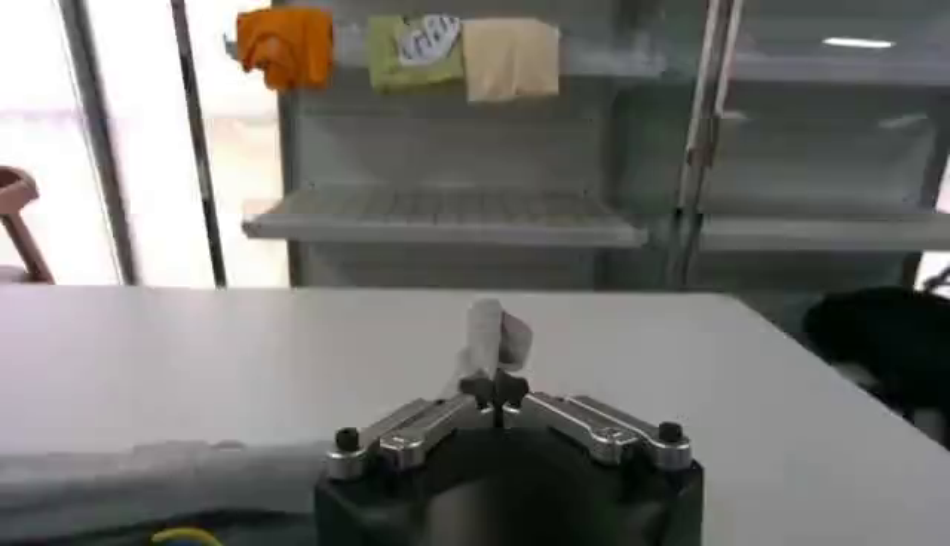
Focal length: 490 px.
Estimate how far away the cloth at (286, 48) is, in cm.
97.5
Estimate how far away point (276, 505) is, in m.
0.254
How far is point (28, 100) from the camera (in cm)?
159.4
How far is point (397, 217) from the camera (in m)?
1.141
